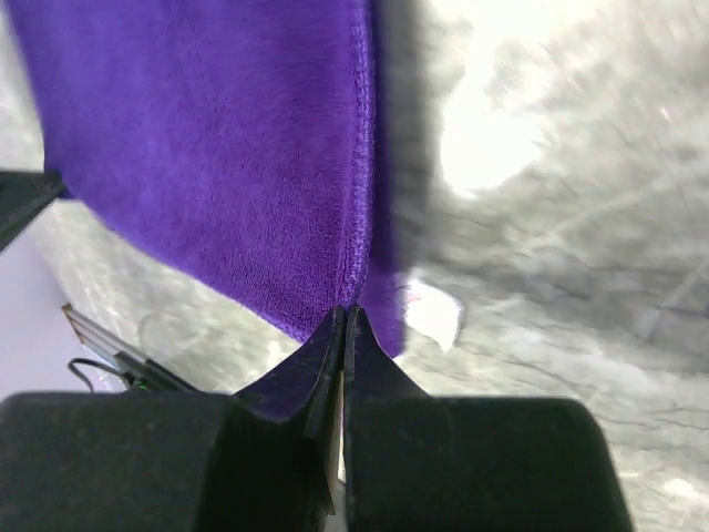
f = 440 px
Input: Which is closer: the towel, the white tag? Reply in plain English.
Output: Of the towel and the white tag, the one in front from the camera's view is the white tag.
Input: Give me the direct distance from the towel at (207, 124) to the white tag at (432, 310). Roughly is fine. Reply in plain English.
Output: The distance from the towel at (207, 124) to the white tag at (432, 310) is 14 centimetres.
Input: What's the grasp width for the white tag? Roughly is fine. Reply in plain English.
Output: To fit around the white tag, the fingers should spread 3 centimetres.
